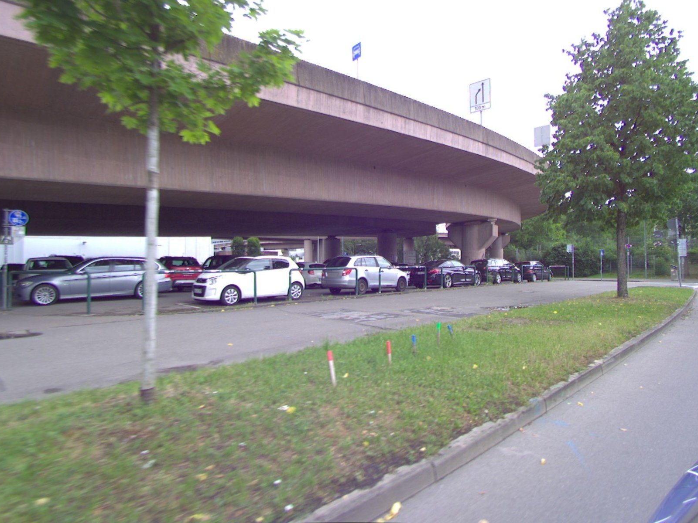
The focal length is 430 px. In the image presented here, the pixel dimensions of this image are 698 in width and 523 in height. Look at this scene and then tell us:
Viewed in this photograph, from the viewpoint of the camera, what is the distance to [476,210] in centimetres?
3082

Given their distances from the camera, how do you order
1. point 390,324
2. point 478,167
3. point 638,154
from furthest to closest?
1. point 478,167
2. point 638,154
3. point 390,324

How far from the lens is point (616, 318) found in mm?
8784

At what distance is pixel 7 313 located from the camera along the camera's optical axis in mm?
11253

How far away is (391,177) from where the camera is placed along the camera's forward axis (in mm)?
23172

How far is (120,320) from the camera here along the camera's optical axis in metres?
9.86

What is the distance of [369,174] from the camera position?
21937 mm

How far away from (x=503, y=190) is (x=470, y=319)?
95.6ft

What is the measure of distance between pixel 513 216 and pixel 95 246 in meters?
42.2

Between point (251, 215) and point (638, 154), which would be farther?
point (251, 215)

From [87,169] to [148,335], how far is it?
8.28 m

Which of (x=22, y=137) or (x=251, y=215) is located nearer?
(x=22, y=137)

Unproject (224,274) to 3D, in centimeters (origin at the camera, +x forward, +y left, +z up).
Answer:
(1270, 364, -36)

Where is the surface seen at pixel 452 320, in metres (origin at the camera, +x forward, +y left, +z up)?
(8.80, -2.11, -1.17)

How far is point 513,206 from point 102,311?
36.4 m

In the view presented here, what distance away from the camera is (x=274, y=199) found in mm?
19054

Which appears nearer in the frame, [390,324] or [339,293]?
[390,324]

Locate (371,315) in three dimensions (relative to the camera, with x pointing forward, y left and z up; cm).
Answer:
(1036, -54, -124)

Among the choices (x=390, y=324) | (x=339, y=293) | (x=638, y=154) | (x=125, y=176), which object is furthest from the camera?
(x=339, y=293)

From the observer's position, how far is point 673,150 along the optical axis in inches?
496

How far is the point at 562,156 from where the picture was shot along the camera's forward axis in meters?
13.1

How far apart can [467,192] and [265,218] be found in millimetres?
14219

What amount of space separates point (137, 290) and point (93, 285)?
4.22 feet
